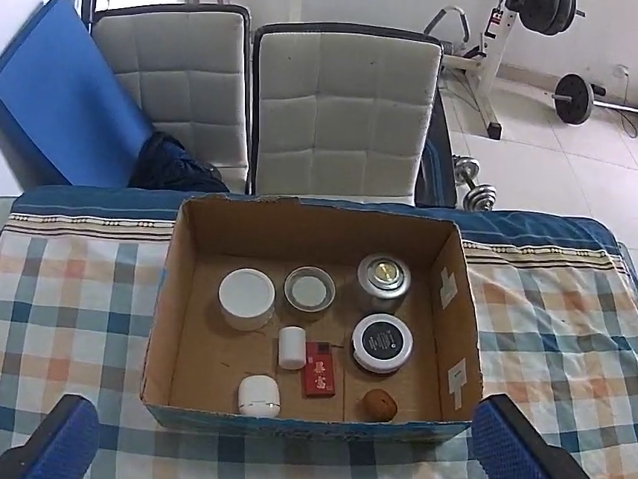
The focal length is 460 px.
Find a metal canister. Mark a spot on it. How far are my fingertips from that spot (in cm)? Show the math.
Where the fingertips would meet: pixel (282, 381), depth ≈ 13.1 cm
Metal canister: pixel (385, 277), depth ≈ 54.1 cm
Forward = object depth - fingertip depth = 54.1 - 13.1 = 41.0 cm
Right of the fingertips ≈ 12.3 cm
Down from the fingertips ≈ -1.7 cm
Total distance = √(forward² + right² + down²) = √(41.0² + 12.3² + (-1.7)²) = 42.8 cm
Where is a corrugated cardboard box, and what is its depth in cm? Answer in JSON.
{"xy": [195, 364], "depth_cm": 52.6}
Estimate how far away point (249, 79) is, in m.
0.954
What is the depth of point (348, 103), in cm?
92.7
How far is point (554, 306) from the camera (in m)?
0.595
